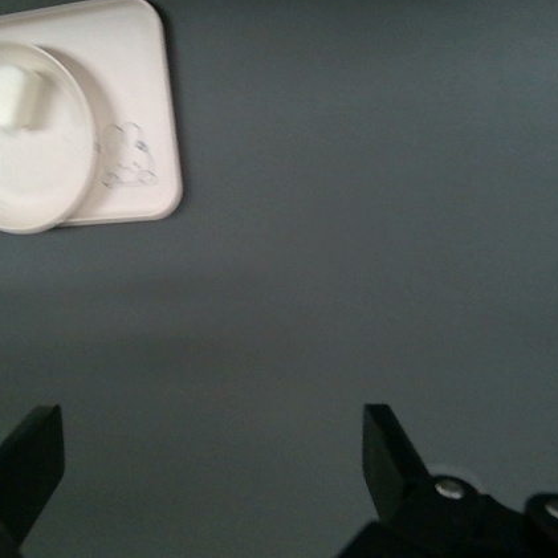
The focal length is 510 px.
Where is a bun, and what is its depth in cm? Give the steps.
Pixel: (15, 96)
Endpoints: (1, 128), (18, 68)
Size in the image = √((18 - 1)² + (128 - 68)²) = 62 px
Actual size ≈ 6.4 cm
Depth = focal length × actual size / size in the image = 510 × 6.4 / 62 = 52.6 cm
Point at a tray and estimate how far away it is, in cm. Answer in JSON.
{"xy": [138, 69], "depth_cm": 51.1}
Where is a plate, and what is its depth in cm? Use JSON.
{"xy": [9, 180], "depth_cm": 56.9}
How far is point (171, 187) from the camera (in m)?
0.529
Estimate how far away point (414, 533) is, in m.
0.090
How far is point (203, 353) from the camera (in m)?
0.565
